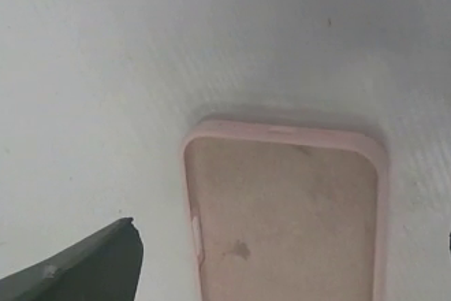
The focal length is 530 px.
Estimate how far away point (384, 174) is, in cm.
20.3
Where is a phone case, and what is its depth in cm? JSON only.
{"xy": [289, 200], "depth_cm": 22.1}
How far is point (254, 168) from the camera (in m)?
0.219
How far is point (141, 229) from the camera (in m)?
0.252
